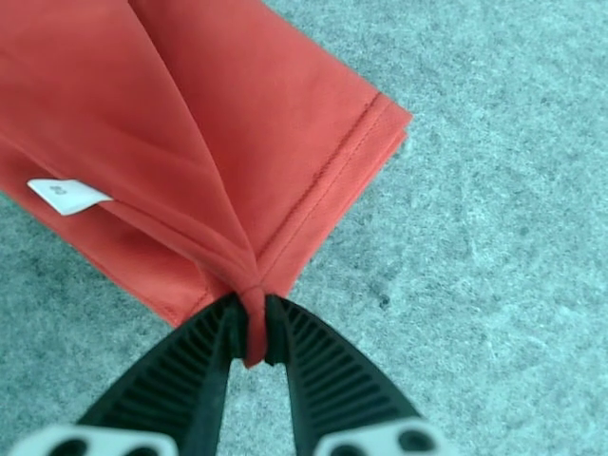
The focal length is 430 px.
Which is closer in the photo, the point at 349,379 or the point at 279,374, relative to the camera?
the point at 349,379

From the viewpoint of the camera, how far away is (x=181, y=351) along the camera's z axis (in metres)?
0.098

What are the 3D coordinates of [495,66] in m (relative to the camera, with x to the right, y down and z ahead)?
(0.097, -0.077, 0.213)

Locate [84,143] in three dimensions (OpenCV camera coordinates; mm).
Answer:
(-73, -27, 148)

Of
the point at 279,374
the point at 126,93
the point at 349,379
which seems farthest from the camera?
the point at 279,374

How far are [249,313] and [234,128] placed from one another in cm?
7.8

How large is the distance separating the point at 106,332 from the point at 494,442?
17.7cm

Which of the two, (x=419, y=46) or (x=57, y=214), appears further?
(x=419, y=46)

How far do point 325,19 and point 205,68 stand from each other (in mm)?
72

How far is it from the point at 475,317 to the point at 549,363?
0.133 feet

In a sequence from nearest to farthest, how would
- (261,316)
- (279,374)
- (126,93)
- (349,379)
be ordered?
(349,379) → (261,316) → (126,93) → (279,374)

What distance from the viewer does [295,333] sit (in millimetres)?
107

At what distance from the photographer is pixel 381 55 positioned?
0.683 feet

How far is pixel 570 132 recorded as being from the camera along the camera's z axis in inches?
8.40

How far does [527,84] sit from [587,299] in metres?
0.108

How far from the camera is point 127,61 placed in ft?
0.504

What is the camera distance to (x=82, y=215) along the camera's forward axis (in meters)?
0.153

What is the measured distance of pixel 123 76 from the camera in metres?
0.153

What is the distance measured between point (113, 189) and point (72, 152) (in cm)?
1.9

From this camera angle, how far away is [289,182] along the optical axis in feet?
0.548

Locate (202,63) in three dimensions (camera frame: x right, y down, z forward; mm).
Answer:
(-37, -63, 170)

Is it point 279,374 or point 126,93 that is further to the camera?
point 279,374

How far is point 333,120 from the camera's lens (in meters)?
0.172
